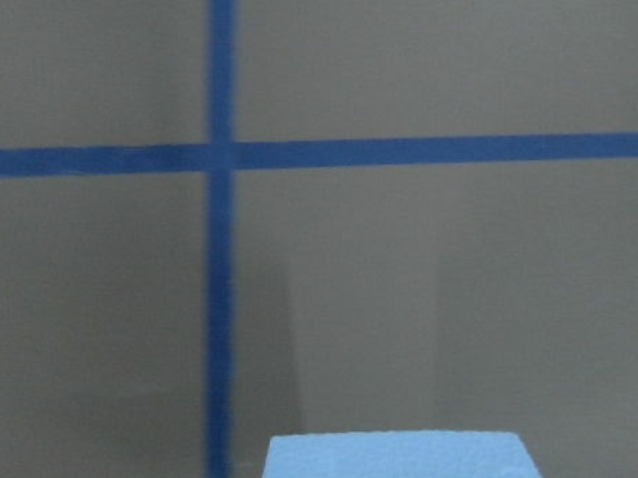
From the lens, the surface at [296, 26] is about 0.233m away.
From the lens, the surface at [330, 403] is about 0.234m away.
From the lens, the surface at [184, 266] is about 0.229m away.
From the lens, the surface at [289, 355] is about 0.233m away.
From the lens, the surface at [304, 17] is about 0.234m away.
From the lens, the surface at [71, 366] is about 0.225m away.
